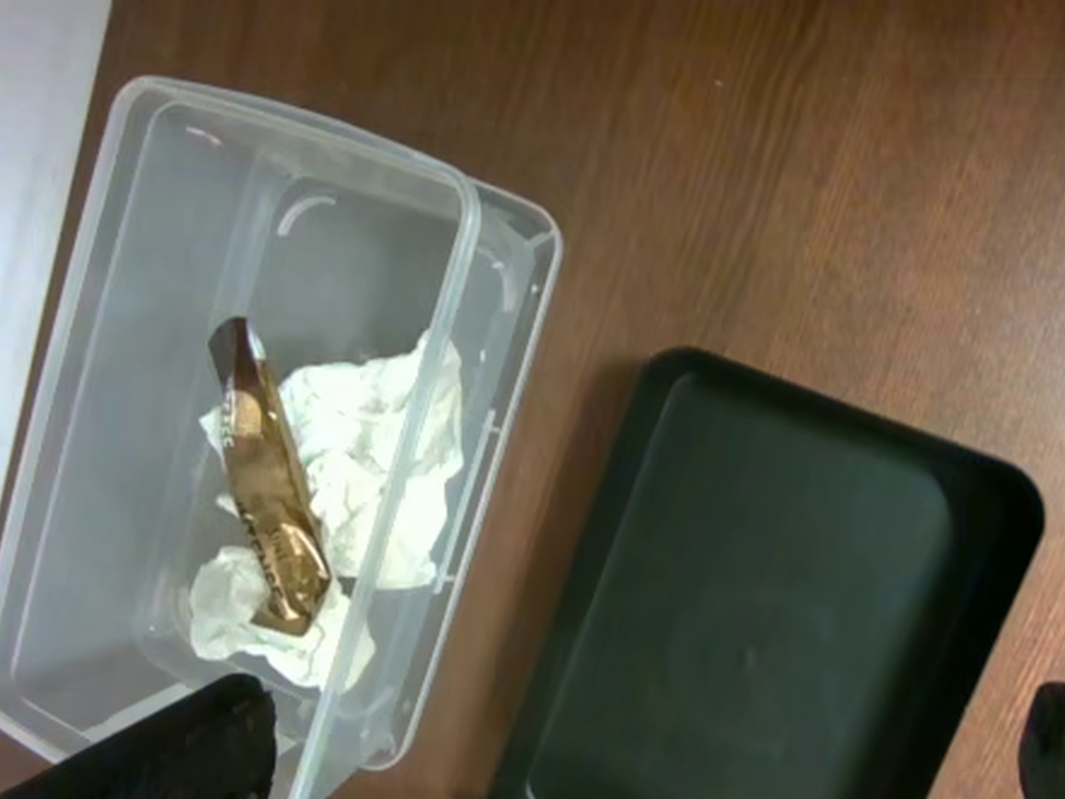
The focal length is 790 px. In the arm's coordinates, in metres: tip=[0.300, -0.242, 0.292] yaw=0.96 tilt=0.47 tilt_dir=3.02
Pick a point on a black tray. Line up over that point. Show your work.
Black tray: pixel (807, 544)
Where the gripper would land: (787, 496)
Gap right in the image ~ 0.010 m
Gap up in the image ~ -0.023 m
Image right, in the arm's axes = (cos(yaw), sin(yaw)) = (cos(0.96), sin(0.96)) = (0.574, 0.819)
Image up, in the arm's axes = (-sin(yaw), cos(yaw)) = (-0.819, 0.574)
Move = gap right * image right + gap up * image up = 0.010 * (0.574, 0.819) + (-0.023) * (-0.819, 0.574) = (0.025, -0.005) m
Goal = tip + move = (0.300, -0.242) + (0.025, -0.005) = (0.325, -0.247) m
Distance to move = sqrt(0.025**2 + (-0.005)**2) = 0.025 m
Lined up already (within 0.02 m)? 0.025 >= 0.02, so no
